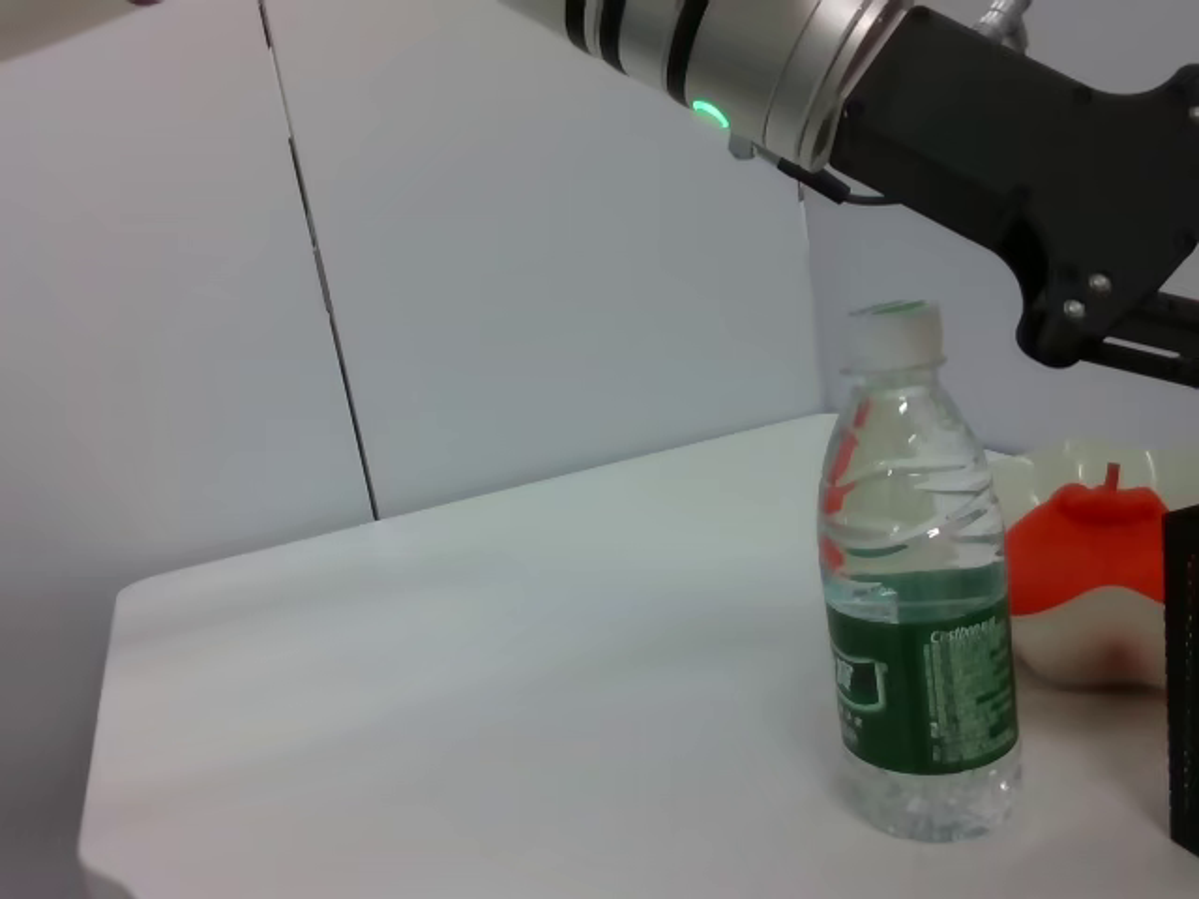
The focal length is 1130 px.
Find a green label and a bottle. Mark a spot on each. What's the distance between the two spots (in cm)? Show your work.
Green label: at (926, 692), depth ≈ 37.4 cm
Bottle: at (913, 570), depth ≈ 36.6 cm
Difference in the image plane ≈ 4.1 cm
Depth difference = 37.4 - 36.6 = 0.8 cm
Straight-line distance = √(difference in the image plane² + depth difference²) = √(4.1² + 0.8²) = 4.2 cm
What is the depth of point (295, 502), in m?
0.88
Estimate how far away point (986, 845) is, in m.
0.38
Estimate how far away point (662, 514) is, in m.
0.80
